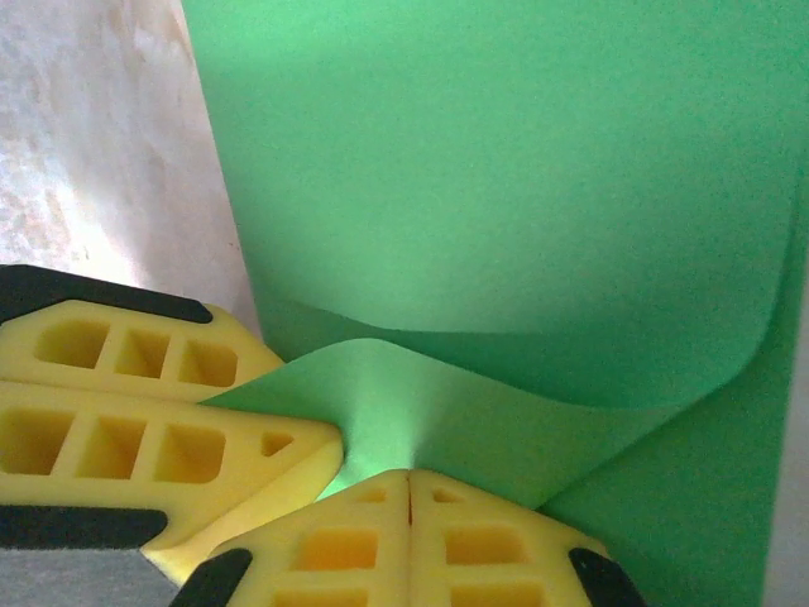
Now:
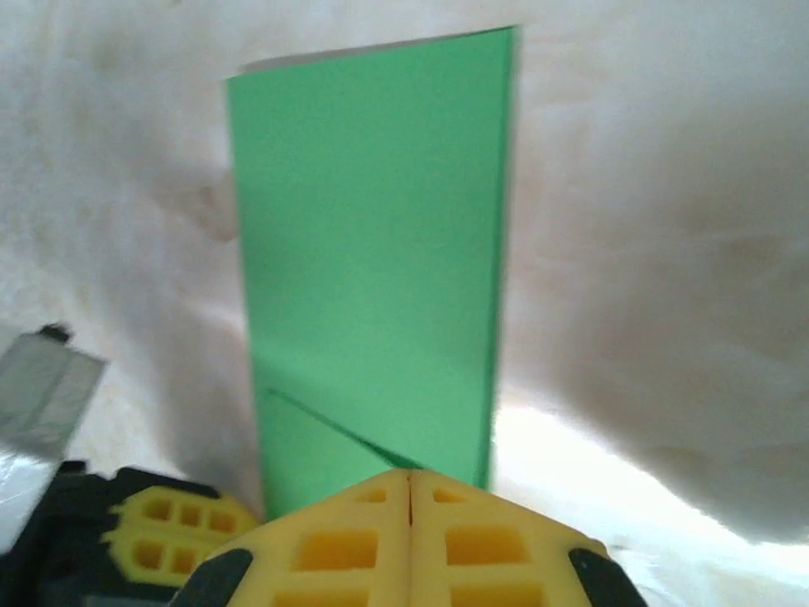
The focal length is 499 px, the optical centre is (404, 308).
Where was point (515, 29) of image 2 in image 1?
out of view
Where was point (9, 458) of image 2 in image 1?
out of view
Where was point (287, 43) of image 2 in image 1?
out of view
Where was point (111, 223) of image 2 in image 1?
[64, 87]
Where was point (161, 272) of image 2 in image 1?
[129, 145]
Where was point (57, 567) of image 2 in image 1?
out of view
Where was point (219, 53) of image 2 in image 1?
out of view
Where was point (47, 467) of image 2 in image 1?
out of view
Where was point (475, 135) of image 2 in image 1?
out of view
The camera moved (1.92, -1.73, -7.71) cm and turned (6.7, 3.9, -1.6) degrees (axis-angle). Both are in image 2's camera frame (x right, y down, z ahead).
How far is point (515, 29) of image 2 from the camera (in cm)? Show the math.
Same point in image 1: out of view, so can't triangulate
Depth by eye ≈ 10.0 cm
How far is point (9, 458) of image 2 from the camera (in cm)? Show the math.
Same point in image 1: out of view, so can't triangulate
Depth by eye ≈ 11.7 cm
